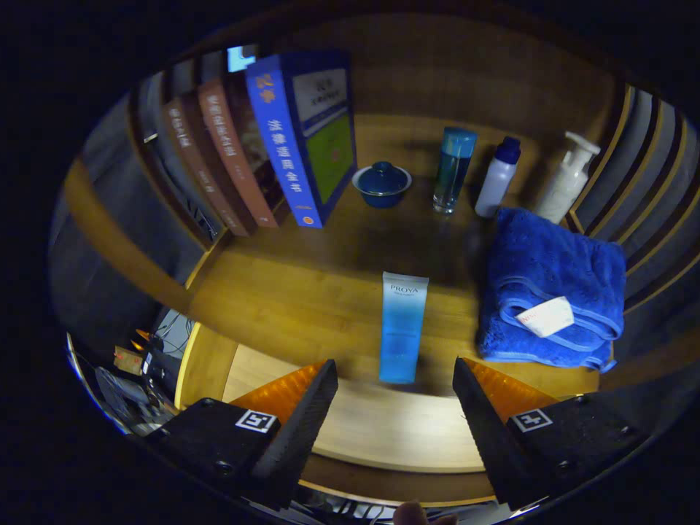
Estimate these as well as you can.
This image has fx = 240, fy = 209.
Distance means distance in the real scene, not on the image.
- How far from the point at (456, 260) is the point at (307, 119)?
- 21.7cm.
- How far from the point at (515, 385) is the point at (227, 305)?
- 24.6cm.
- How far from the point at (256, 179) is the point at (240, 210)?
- 4.9cm.
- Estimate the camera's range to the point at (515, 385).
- 8.4cm.
